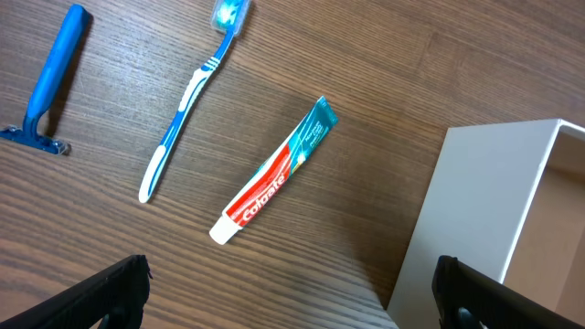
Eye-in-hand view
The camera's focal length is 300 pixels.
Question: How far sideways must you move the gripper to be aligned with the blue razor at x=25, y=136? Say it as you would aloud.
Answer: left by eight inches

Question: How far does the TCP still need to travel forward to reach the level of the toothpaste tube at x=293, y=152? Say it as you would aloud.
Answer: six inches

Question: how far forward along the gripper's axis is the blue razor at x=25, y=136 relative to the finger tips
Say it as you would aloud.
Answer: five inches

